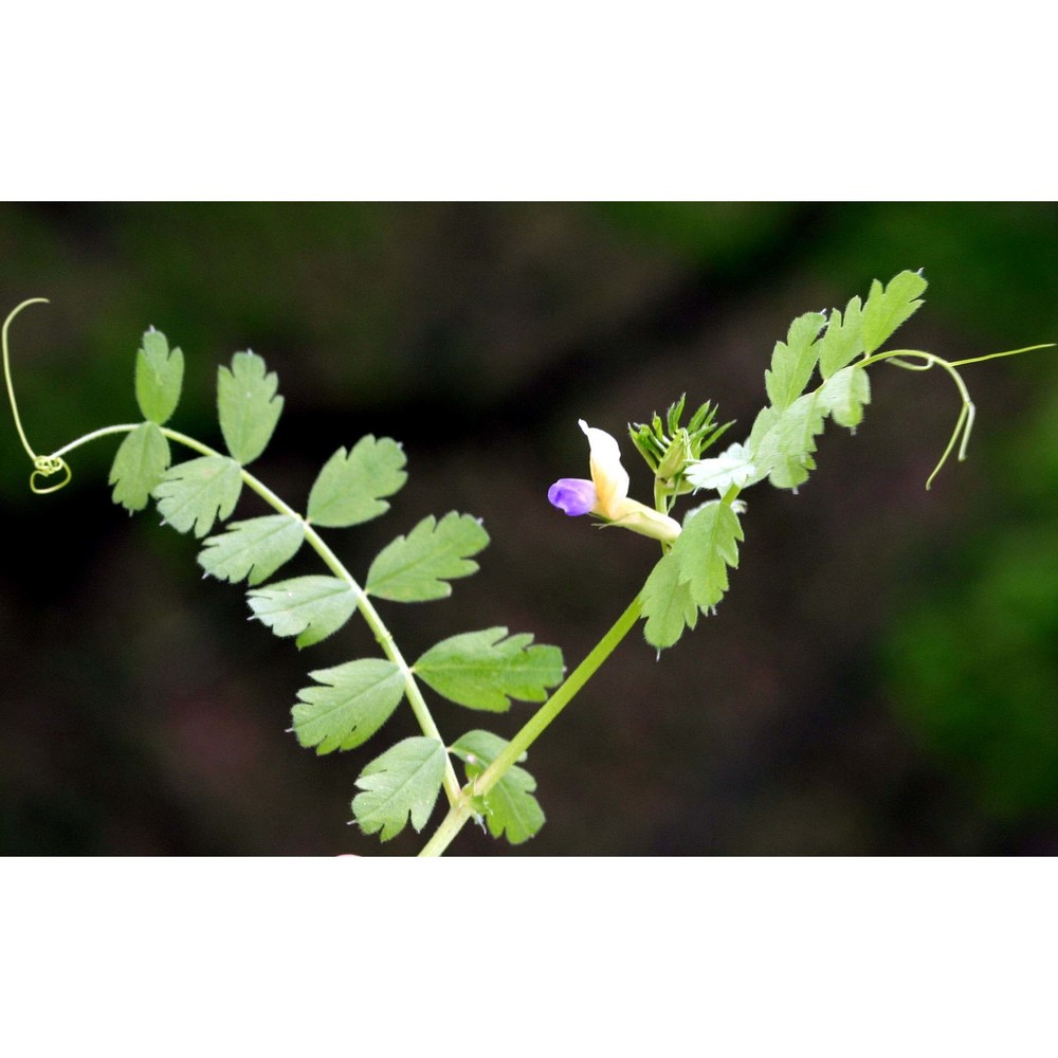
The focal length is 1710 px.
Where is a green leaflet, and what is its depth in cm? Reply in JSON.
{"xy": [490, 669], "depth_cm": 19.9}
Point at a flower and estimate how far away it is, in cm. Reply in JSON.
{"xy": [609, 492], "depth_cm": 19.0}
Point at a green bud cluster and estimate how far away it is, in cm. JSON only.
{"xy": [675, 447], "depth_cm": 18.5}
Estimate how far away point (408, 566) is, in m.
0.207
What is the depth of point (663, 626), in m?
0.182
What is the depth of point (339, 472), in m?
0.214
